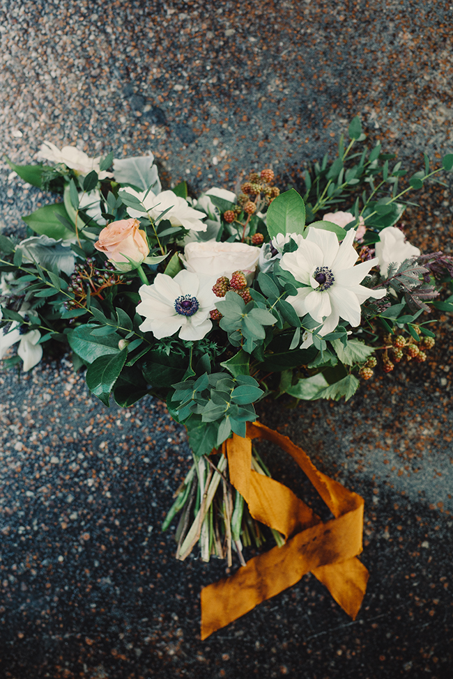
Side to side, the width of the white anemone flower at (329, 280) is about 7.5 cm.
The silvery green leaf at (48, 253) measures 3.2 cm across.
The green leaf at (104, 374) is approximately 2.7 cm in width.
